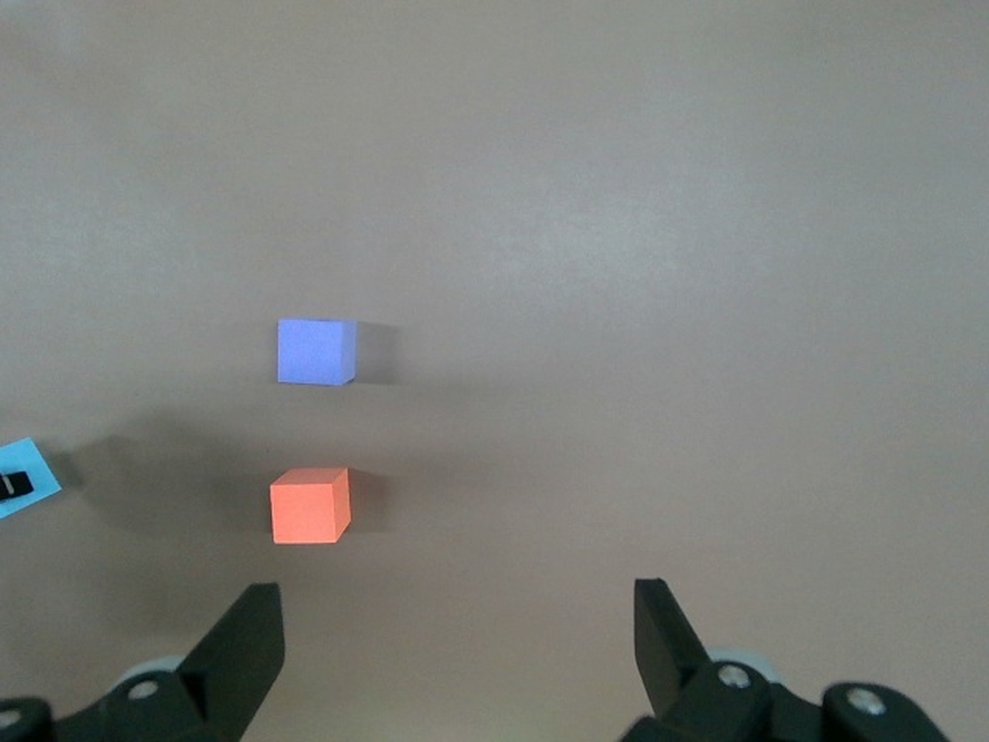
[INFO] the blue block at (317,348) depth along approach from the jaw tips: 15.7 inches
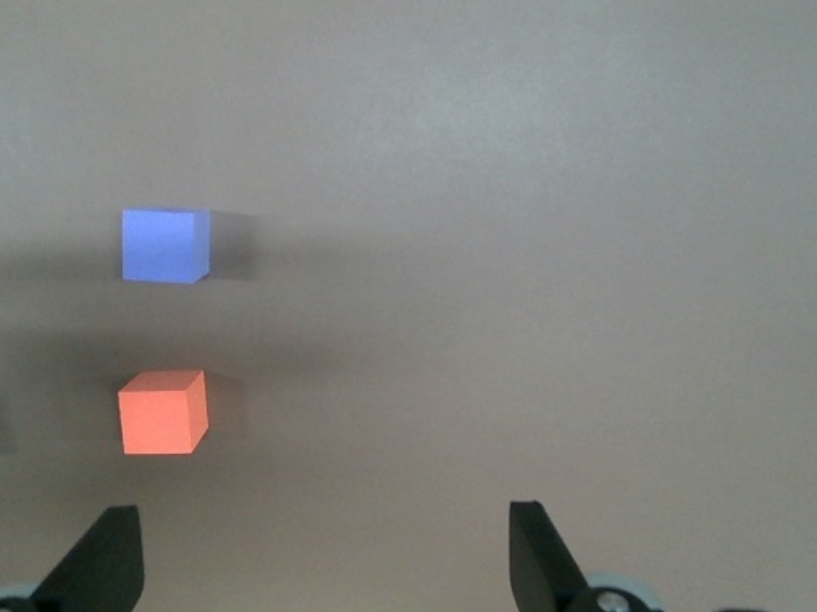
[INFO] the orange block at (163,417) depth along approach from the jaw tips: 15.2 inches
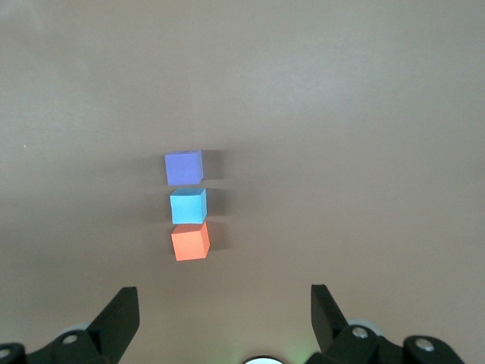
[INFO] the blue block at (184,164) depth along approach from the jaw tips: 15.6 inches
